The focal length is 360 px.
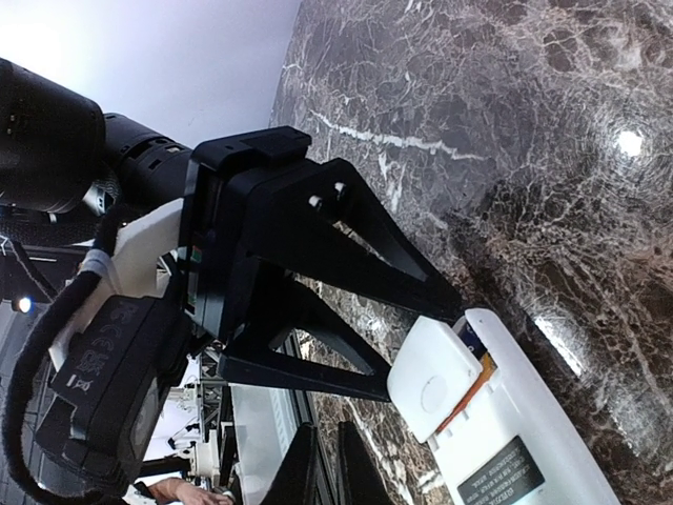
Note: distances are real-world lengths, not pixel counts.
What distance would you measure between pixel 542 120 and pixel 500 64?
36 millimetres

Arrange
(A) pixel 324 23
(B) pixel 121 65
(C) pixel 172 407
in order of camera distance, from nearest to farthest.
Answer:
(A) pixel 324 23 → (B) pixel 121 65 → (C) pixel 172 407

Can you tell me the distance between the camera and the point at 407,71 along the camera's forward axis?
0.192 meters

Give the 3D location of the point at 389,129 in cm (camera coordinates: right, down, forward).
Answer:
(3.8, -7.5, 20.9)

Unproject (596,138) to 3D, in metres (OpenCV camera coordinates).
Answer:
(0.082, -0.035, 0.085)

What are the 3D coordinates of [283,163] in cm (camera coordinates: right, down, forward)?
(-1.6, -3.2, 12.7)

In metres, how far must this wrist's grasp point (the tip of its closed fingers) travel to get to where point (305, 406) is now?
0.238

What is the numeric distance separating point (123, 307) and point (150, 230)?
32 mm

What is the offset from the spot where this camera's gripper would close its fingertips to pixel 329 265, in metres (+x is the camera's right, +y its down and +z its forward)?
(0.001, -0.048, 0.020)

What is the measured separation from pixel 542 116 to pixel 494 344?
8.0 centimetres

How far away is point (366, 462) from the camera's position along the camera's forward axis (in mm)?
70

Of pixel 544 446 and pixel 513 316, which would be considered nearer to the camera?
pixel 544 446

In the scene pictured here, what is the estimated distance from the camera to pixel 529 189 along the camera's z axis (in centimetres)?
11.2

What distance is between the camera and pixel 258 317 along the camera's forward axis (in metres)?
0.163

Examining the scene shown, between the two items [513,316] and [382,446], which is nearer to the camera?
[513,316]

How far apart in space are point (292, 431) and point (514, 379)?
29.0cm

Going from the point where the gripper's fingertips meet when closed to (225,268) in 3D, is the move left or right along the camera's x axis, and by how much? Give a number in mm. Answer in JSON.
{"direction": "left", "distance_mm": 35}

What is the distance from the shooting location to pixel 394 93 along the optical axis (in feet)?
0.672

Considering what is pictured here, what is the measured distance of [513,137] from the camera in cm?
11.9

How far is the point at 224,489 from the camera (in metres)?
0.903

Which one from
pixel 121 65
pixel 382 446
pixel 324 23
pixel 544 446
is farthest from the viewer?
pixel 121 65

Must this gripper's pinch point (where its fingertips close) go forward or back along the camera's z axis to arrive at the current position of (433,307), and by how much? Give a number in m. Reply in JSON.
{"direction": "forward", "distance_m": 0.026}

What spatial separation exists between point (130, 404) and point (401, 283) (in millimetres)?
88

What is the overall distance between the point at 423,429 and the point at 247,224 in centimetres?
10.1

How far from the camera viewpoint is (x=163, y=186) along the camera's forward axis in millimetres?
138

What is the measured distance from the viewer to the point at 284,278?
17.6 cm

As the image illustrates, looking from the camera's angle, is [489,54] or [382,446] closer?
[489,54]
